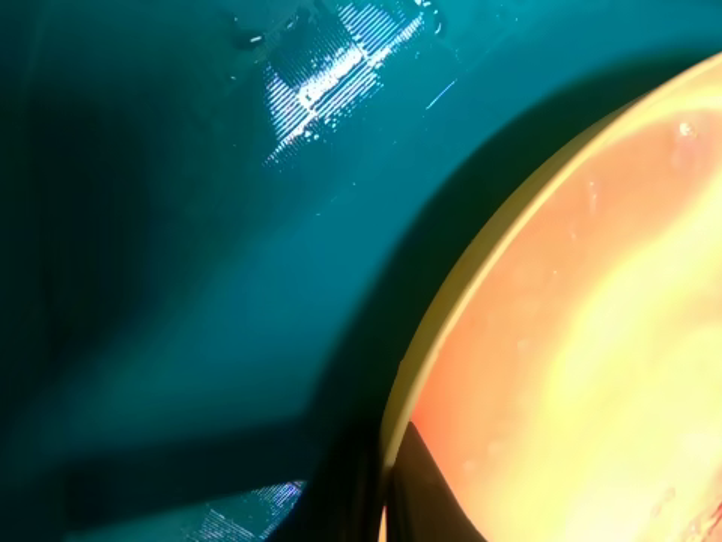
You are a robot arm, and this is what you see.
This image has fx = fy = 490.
Operator: Estimate depth: the point at (110, 73). Answer in millimetres. Number only.
Robot: 69
Operator: What's the camera depth reading for the point at (459, 54), in millimetres? Number only.
Robot: 83
Operator: Give me the range from the camera to the point at (133, 315). Answer in millimetres. Number only.
Robot: 78
Operator: Compute the norm of the vector from the point at (459, 54) to the point at (133, 315). Answer in millimetres. Number only.
Robot: 69
Operator: The point at (530, 327) is further than the point at (233, 297) by how much, in millimetres? Number only.
Robot: 20
